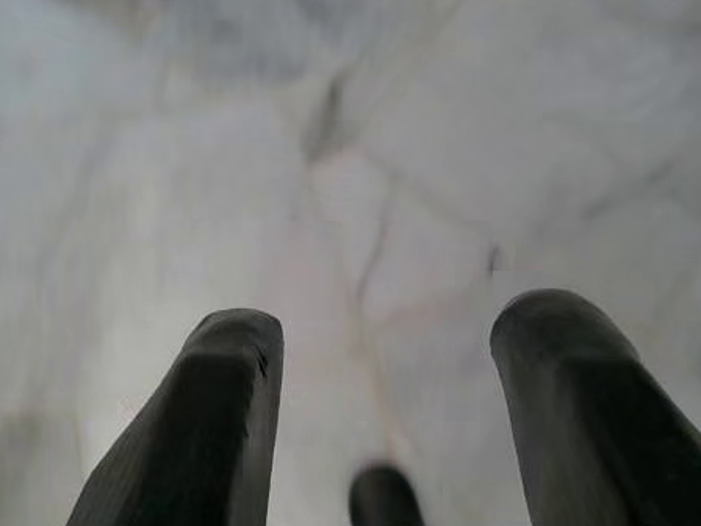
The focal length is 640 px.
Quick one: depth of the spot at pixel x=462, y=362?
0.653m

Straight-line distance, the spot at pixel x=355, y=387 to the spot at pixel x=323, y=418?
0.046m

Estimate how far from the lens the spot at pixel x=180, y=177 is.
0.698m

Tell me the distance from the camera to the spot at pixel x=323, y=418.
0.641m

Could you estimate how far the spot at pixel x=160, y=302 is from the camera?
0.670m

